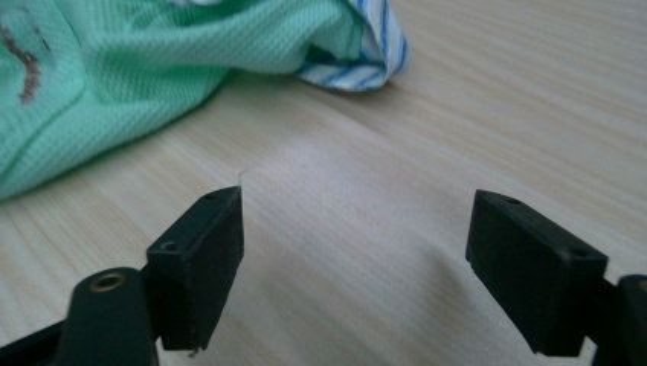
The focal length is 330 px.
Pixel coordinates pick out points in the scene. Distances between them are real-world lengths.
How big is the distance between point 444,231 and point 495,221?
38mm

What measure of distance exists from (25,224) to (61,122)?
0.135 feet

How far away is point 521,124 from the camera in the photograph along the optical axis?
142mm

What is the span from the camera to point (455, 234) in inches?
4.68

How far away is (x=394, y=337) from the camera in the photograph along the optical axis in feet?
0.337

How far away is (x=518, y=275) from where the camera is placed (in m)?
0.075

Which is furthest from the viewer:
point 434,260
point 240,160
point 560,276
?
point 240,160

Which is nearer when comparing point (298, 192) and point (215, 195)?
point (215, 195)

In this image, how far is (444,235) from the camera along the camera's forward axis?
119 millimetres

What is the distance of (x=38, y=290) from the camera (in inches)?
4.45

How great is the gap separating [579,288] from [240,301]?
9.1cm

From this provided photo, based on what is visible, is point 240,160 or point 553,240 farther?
point 240,160

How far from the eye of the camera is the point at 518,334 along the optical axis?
0.102 m

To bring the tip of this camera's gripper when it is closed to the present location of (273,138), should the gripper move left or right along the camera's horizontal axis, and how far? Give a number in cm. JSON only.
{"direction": "left", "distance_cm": 3.0}

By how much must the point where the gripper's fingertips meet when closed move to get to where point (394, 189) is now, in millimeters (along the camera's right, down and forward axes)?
(19, -4, 16)

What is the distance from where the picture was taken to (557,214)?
12.2cm

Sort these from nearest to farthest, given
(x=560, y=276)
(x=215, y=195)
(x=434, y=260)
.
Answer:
(x=560, y=276), (x=215, y=195), (x=434, y=260)

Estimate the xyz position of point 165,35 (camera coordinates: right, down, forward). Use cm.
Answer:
(-6.2, -5.8, 13.1)

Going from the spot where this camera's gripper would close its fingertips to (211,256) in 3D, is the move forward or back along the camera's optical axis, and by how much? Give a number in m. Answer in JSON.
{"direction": "back", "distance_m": 0.043}

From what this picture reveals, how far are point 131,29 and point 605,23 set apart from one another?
0.231m

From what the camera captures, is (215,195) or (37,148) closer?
(215,195)

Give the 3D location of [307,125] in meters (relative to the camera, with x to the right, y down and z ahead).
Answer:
(-0.007, -0.025, 0.144)

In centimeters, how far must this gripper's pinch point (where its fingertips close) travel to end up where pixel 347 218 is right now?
1.2

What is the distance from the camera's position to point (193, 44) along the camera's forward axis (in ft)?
0.429

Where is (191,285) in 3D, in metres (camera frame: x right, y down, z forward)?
(-0.024, 0.019, 0.061)

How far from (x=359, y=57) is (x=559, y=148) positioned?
9.2 cm

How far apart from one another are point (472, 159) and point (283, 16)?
0.315 feet
